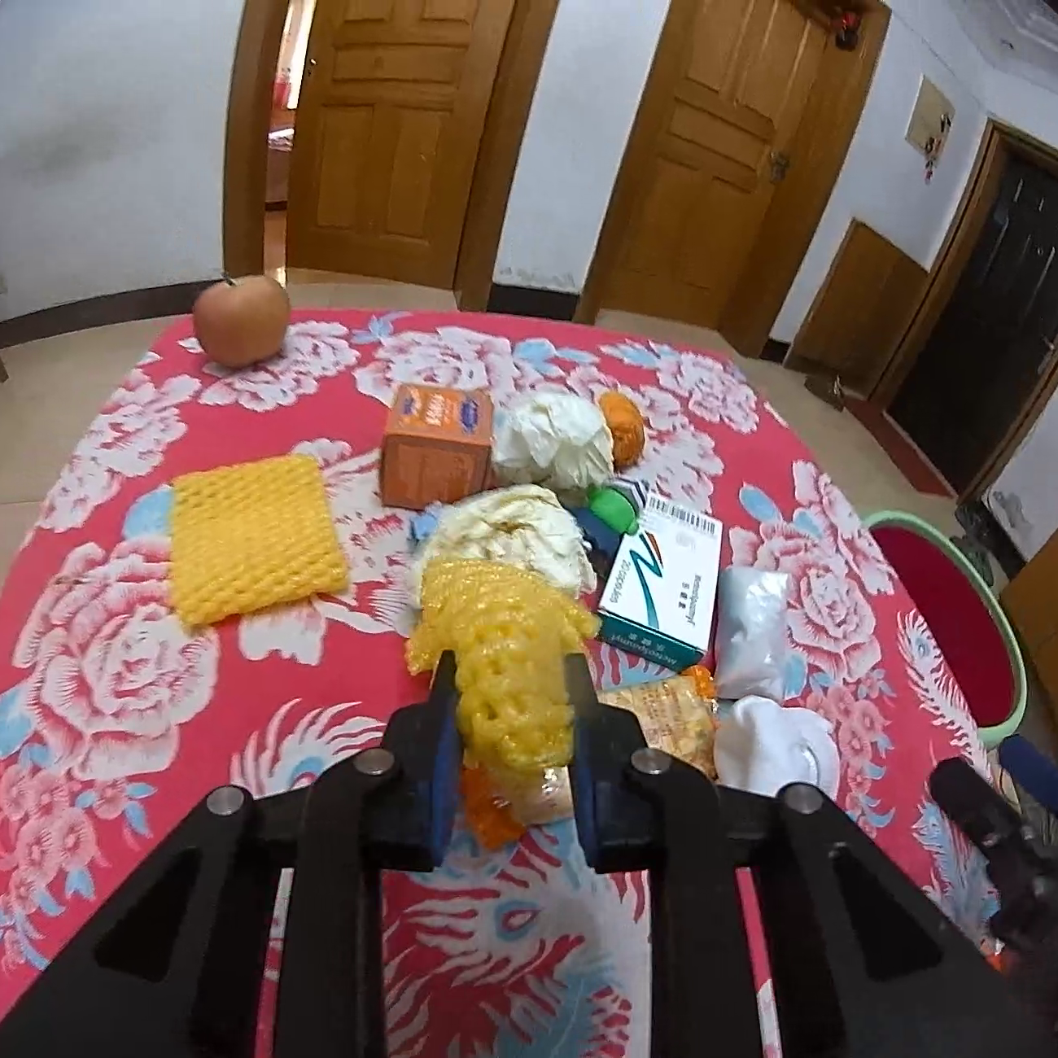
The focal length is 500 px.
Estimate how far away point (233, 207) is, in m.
1.19
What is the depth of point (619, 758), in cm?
7.9
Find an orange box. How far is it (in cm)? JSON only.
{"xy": [437, 439], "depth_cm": 20.9}
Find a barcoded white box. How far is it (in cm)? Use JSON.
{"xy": [658, 596], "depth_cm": 20.4}
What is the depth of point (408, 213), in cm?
160.9
